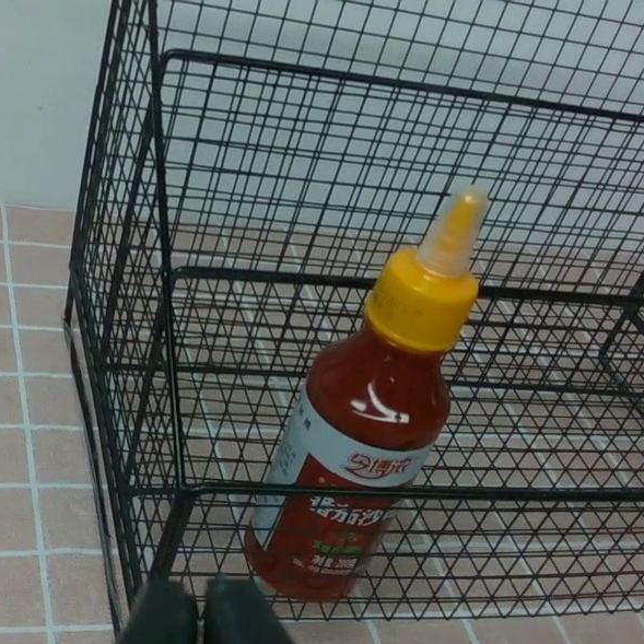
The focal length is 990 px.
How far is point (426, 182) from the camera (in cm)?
68.2
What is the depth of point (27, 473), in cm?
46.2
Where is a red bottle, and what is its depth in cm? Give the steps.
Location: (367, 419)
Edges: (315, 360), (443, 423)
Apparent size = sqrt((443 - 315)^2 + (423 - 360)^2) = 143 px
Actual size: about 4.9 cm
Depth = focal length * actual size / apparent size = 990 * 4.9 / 143 = 33.9 cm
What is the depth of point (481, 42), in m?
0.61
